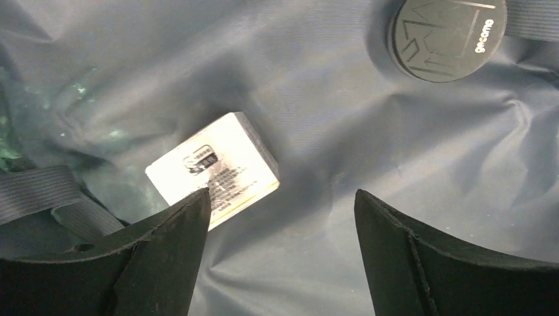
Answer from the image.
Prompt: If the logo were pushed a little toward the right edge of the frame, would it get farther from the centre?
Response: Yes.

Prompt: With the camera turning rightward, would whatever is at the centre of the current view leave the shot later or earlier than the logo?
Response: Earlier.

